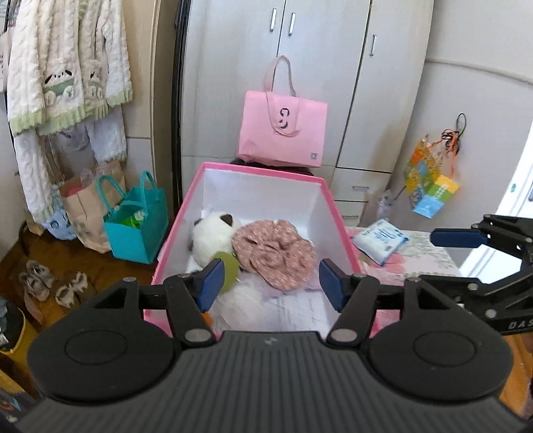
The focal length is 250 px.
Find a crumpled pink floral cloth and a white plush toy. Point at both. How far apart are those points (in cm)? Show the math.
Crumpled pink floral cloth: at (276, 256), depth ≈ 30.3 cm
White plush toy: at (213, 233), depth ≈ 31.5 cm
Difference in the image plane ≈ 8.5 cm
Depth difference = 31.5 − 30.3 = 1.2 cm
Straight-line distance = √(difference in the image plane² + depth difference²) = √(8.5² + 1.2²) = 8.6 cm
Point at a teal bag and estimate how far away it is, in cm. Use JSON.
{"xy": [138, 230], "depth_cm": 79.1}
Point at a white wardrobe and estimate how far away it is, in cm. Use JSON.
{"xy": [319, 50], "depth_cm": 82.2}
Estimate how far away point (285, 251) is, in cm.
31.7
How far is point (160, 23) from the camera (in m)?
0.780
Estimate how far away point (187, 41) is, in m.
0.743
